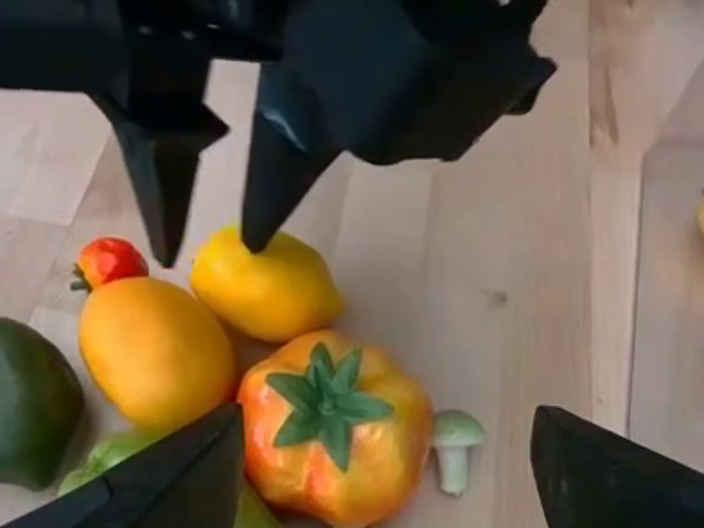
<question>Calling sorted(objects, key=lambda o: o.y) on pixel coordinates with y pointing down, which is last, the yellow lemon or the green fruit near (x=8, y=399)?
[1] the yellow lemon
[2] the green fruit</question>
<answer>2</answer>
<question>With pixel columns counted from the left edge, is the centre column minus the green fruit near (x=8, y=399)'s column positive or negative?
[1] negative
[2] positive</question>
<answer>2</answer>
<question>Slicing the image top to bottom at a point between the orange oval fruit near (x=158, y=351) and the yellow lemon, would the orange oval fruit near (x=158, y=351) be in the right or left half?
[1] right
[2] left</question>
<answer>2</answer>
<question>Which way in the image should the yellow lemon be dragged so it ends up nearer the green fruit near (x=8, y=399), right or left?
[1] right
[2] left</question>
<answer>2</answer>
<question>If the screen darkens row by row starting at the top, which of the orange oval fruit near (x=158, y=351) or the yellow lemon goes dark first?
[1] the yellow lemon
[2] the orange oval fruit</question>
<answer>1</answer>
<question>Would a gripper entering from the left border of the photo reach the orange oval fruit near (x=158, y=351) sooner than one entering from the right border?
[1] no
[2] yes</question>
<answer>2</answer>
